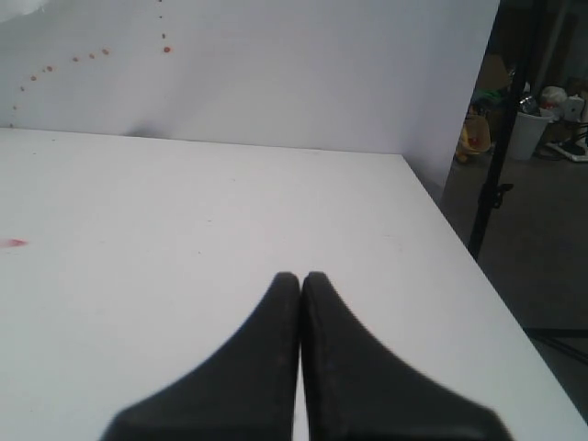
How much distance separates the camera from the surface at (452, 296) (m)? Use a full sentence. Answer: The surface at (452, 296) appears at a camera distance of 0.438 m.
What's the range from the camera to the surface at (446, 209) (m)? Use a full sentence. Answer: The surface at (446, 209) has a depth from the camera of 2.208 m.
Need depth of the surface at (197, 231) from the camera. Give it in m. Use a full sentence. Answer: Along the camera's viewing axis, the surface at (197, 231) is 0.497 m out.
I need the actual distance from the surface at (197, 231) to the surface at (26, 318), not the on-screen one. Give it in m. Use a full sentence. Answer: The distance of the surface at (197, 231) from the surface at (26, 318) is about 0.181 m.
Range to the surface at (26, 318) (m)? Use a full sentence. Answer: In this image, the depth of the surface at (26, 318) is roughly 0.365 m.
How distant is the surface at (33, 327) from the surface at (60, 371) (m)? Use a full sentence. Answer: A straight line from the surface at (60, 371) to the surface at (33, 327) would be 0.055 m long.
